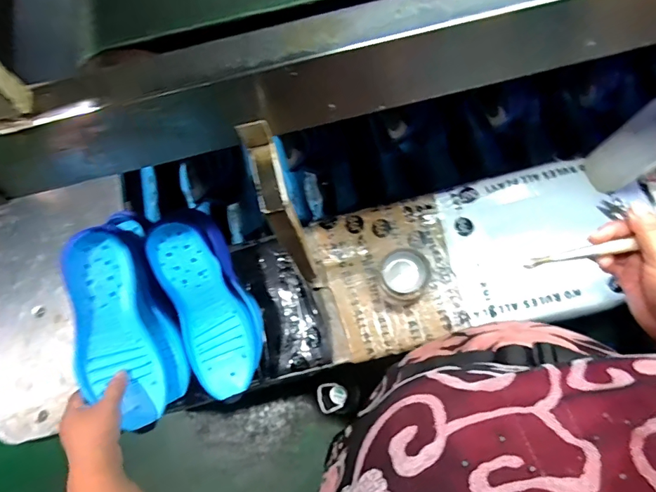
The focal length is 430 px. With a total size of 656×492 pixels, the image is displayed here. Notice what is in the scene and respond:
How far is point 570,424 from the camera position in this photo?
9.02 inches

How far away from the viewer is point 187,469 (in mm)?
1295

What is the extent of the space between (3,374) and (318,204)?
69.3 centimetres

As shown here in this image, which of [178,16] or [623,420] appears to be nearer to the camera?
[623,420]

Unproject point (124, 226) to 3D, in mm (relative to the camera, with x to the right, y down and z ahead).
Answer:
(-302, -29, 640)

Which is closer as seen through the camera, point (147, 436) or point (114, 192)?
point (114, 192)

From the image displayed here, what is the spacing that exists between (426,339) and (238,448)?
2.947 feet

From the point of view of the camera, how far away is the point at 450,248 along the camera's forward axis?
0.733 metres

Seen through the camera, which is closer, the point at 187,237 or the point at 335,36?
the point at 335,36

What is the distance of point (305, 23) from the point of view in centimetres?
35.0

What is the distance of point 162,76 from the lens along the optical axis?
35.6 centimetres

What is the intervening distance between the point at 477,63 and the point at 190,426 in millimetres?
1307

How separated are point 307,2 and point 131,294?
1.449ft

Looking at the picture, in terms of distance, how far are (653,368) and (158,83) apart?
40.9 cm

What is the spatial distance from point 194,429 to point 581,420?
1318mm

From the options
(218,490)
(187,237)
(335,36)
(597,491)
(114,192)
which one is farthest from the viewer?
(218,490)

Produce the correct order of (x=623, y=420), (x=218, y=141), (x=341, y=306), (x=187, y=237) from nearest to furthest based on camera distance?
1. (x=623, y=420)
2. (x=218, y=141)
3. (x=187, y=237)
4. (x=341, y=306)

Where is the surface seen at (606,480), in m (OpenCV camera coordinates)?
(0.129, 0.109, 0.200)

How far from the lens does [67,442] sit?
47.9 centimetres

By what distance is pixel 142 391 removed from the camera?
22.25 inches

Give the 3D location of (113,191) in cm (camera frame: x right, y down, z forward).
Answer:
(-40.0, -10.2, 80.3)

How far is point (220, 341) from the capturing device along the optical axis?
625 mm

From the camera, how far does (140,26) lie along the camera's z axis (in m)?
0.365
